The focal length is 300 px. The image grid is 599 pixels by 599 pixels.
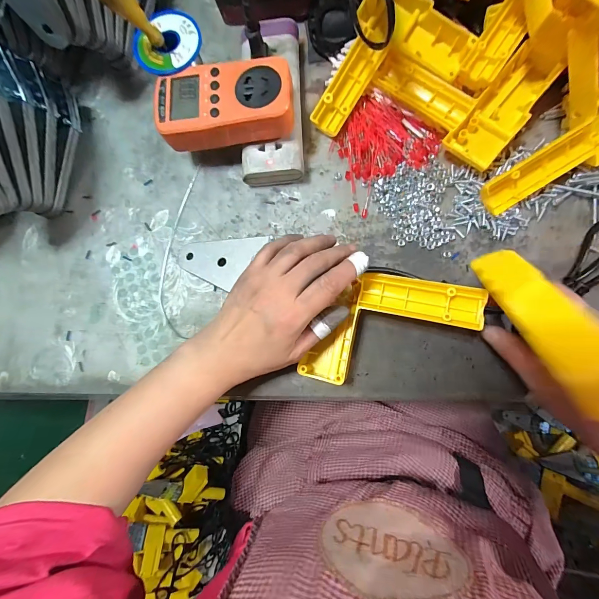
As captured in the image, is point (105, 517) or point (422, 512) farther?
point (422, 512)

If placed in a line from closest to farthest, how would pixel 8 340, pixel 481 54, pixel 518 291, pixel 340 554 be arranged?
pixel 518 291 < pixel 340 554 < pixel 481 54 < pixel 8 340

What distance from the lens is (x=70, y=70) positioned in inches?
13.78

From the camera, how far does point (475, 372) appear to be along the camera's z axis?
0.905 ft

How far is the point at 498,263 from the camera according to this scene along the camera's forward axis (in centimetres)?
20.4

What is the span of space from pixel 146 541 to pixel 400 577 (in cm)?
90.8

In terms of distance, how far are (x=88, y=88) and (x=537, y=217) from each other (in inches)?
20.37

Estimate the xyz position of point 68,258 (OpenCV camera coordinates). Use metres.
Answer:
(-0.252, -0.044, 0.325)

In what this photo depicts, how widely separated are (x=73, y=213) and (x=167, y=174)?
116 millimetres

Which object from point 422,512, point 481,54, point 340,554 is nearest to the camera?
point 340,554

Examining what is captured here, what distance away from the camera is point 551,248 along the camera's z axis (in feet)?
0.932

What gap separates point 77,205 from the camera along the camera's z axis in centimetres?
33.6

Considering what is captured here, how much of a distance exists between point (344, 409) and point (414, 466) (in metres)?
0.127

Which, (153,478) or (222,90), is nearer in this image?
(222,90)

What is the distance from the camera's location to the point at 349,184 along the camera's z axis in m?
0.311

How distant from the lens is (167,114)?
27.4 centimetres

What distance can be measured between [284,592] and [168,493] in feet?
2.785

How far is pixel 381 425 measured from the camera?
441 mm

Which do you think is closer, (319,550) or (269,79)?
(319,550)

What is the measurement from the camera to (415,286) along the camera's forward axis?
0.842 ft

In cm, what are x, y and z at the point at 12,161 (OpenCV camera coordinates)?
(-26.1, -12.5, 27.1)

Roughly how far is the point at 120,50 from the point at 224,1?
0.413 ft

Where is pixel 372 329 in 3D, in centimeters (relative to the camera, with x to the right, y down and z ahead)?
(7.1, 2.9, 29.0)
